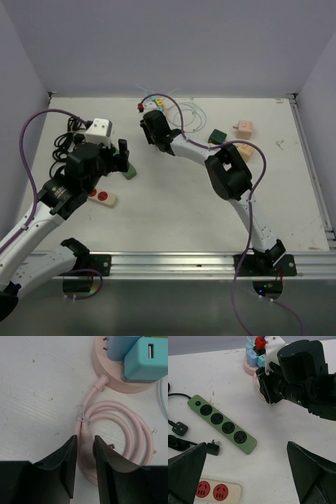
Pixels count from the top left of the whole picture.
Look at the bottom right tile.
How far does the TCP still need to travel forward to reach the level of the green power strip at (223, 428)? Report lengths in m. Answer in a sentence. The approach depth from the fingertips to the green power strip at (223, 428) is about 0.162 m.
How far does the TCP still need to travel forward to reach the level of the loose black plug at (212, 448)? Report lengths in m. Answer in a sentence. The approach depth from the fingertips to the loose black plug at (212, 448) is about 0.109 m.
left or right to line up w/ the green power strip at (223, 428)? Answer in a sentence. For alignment with the green power strip at (223, 428), the direction of travel is left.
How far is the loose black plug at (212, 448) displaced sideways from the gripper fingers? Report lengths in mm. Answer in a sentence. Measured sideways from the fingers, the position of the loose black plug at (212, 448) is 103 mm to the left.
